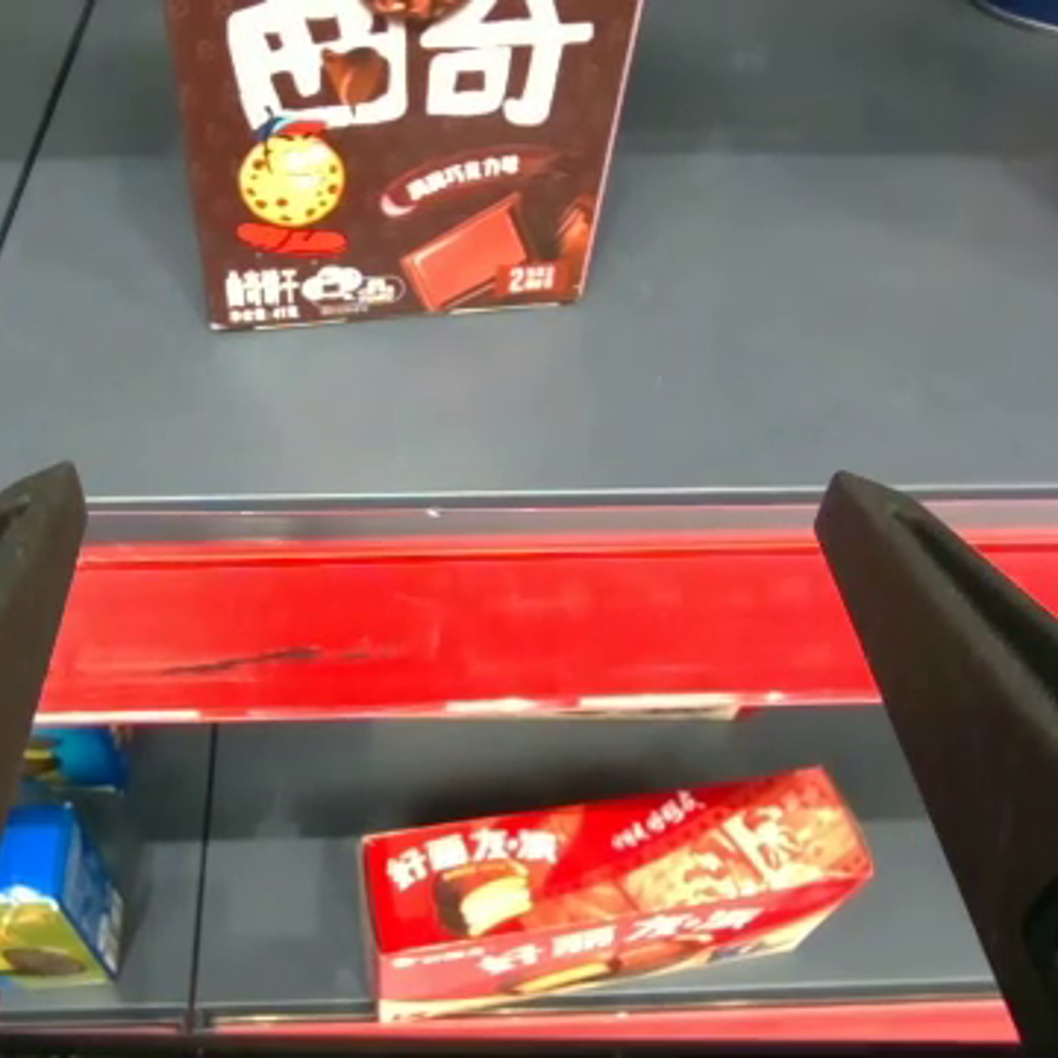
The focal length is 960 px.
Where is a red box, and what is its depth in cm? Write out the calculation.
Position in the image: (548, 900)
Opposite edges: (372, 931), (865, 852)
Size in pixels = √((865 − 372)² + (931 − 852)²) = 499 px
True size ≈ 24.6 cm
Distance = focal length × true size ÷ size in pixels = 960 × 24.6 ÷ 499 = 47.3 cm
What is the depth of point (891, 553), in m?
0.107
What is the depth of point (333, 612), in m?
0.210
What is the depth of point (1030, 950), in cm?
8.3
